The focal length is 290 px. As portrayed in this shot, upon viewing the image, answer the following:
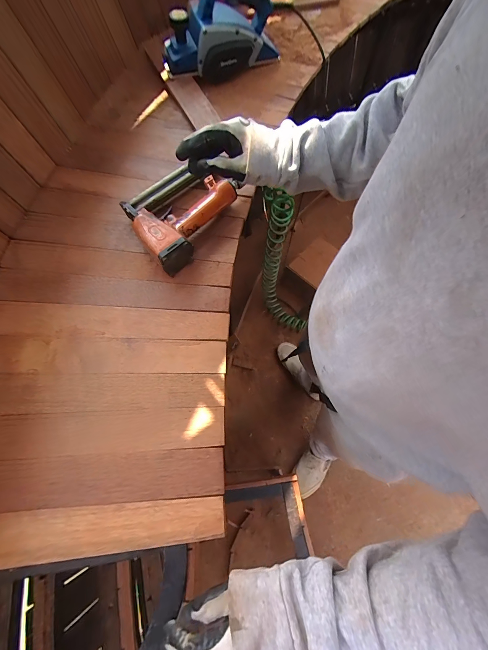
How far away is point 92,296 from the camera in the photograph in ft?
1.650

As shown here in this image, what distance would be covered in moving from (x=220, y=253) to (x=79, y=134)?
45.3cm

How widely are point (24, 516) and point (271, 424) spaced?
933mm

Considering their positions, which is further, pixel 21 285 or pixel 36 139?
pixel 36 139

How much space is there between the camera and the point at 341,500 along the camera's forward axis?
107.9 cm

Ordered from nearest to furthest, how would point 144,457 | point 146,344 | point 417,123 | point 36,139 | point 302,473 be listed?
point 417,123 → point 144,457 → point 146,344 → point 36,139 → point 302,473

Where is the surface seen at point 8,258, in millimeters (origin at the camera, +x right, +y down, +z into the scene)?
(-435, -124, 540)

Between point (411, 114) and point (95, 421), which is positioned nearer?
point (411, 114)

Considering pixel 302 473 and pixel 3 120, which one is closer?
pixel 3 120

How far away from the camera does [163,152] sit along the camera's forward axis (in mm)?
627

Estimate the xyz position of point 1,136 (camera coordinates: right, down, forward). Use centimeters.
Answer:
(-43.3, -33.7, 52.4)

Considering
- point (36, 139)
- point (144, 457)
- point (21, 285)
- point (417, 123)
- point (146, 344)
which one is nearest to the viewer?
point (417, 123)

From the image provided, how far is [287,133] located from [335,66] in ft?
4.332

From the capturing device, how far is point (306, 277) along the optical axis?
1.347 metres

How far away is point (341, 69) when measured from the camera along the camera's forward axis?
4.476 feet

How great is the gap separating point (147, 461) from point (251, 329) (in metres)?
0.949

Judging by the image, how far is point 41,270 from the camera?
52.6cm

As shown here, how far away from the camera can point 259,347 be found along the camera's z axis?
132.5 centimetres

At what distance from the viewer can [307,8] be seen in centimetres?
80.5

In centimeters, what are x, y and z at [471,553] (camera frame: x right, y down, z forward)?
(18.7, 18.8, 24.0)

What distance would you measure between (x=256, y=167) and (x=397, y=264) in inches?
10.60

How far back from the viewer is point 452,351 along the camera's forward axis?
180 millimetres

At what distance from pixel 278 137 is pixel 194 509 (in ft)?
1.693
